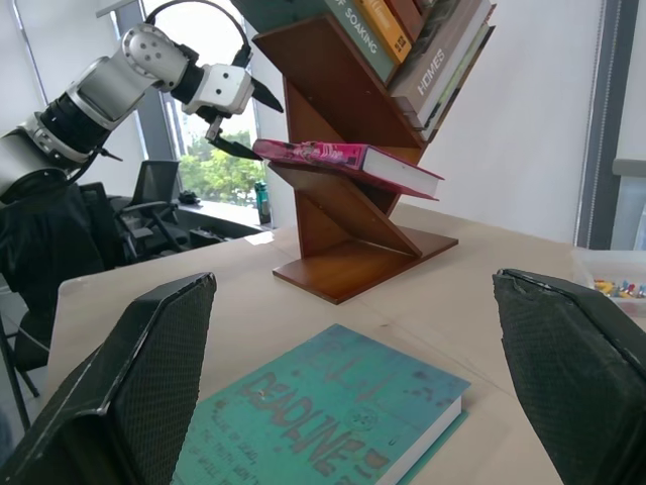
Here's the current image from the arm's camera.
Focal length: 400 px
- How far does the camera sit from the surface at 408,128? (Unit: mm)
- roughly 545 mm
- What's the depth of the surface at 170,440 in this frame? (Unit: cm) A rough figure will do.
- roughly 7 cm
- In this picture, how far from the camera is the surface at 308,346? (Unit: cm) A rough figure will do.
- roughly 40 cm
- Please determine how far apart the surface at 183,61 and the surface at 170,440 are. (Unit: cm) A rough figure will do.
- roughly 45 cm
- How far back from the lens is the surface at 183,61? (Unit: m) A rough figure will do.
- roughly 0.44 m
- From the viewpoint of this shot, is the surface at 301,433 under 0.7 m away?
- yes
